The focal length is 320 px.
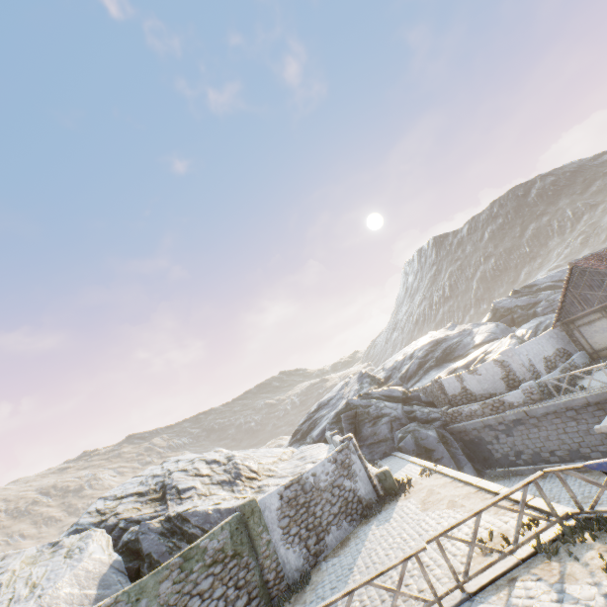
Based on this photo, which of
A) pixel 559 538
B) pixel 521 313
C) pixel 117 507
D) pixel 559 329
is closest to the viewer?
pixel 559 538

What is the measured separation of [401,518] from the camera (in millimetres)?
12104

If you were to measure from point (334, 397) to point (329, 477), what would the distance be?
20.0m

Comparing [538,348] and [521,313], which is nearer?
[538,348]

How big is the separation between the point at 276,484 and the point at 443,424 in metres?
12.5

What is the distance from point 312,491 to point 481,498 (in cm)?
638

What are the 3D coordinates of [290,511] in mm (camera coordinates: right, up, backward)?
(-513, -8191, -12358)

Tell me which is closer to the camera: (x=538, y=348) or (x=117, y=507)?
(x=117, y=507)

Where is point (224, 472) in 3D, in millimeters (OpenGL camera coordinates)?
(-4921, -10645, -19880)

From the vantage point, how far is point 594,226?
7518 centimetres

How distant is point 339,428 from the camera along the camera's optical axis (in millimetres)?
26477

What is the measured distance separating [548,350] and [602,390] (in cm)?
530

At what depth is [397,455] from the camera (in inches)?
823

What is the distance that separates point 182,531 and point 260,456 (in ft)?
47.4

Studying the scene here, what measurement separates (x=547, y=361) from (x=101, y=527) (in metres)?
26.0

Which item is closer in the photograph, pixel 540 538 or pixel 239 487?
pixel 540 538

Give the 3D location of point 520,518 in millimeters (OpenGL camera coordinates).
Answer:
(5225, -5193, -7510)

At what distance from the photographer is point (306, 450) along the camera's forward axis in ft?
83.5

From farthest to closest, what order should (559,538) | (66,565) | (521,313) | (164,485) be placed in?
(521,313)
(164,485)
(66,565)
(559,538)

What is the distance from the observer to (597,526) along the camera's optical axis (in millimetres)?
6896

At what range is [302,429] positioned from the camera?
34.9 m

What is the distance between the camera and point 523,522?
27.0 feet

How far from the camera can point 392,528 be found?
38.3 feet
